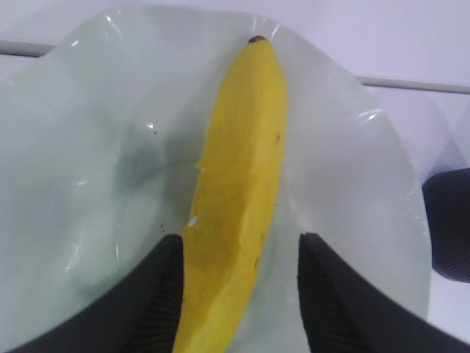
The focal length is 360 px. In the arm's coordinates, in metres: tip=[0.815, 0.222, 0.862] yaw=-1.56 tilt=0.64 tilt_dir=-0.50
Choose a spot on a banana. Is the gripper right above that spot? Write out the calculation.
Banana: pixel (232, 209)
Where the gripper would land: (210, 252)
Error right in the picture ≈ 0.007 m
Error up in the picture ≈ 0.019 m
Picture right, in the arm's axes = (cos(yaw), sin(yaw)) = (cos(-1.56), sin(-1.56)) = (0.011, -1.000)
Picture up, in the arm's axes = (-sin(yaw), cos(yaw)) = (1.000, 0.011)
Move = error right · picture right + error up · picture up = 0.007 · (0.011, -1.000) + 0.019 · (1.000, 0.011) = (0.019, -0.007) m
Target = tip + move = (0.815, 0.222) + (0.019, -0.007) = (0.834, 0.215) m
Distance to move = √(0.019² + (-0.007)²) = 0.02025 m
Lined up (within 0.02 m)? 0.02025 ≥ 0.02, so no
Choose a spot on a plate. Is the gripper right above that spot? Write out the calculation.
Plate: pixel (105, 119)
Where the gripper would land: (210, 252)
Error right in the picture ≈ -0.047 m
Error up in the picture ≈ 0.060 m
Picture right, in the arm's axes = (cos(yaw), sin(yaw)) = (cos(-1.56), sin(-1.56)) = (0.011, -1.000)
Picture up, in the arm's axes = (-sin(yaw), cos(yaw)) = (1.000, 0.011)
Move = error right · picture right + error up · picture up = -0.047 · (0.011, -1.000) + 0.060 · (1.000, 0.011) = (0.059, 0.048) m
Target = tip + move = (0.815, 0.222) + (0.059, 0.048) = (0.874, 0.270) m
Distance to move = √(0.059² + 0.048²) = 0.076 m
Lined up (within 0.02 m)? 0.076 ≥ 0.02, so no
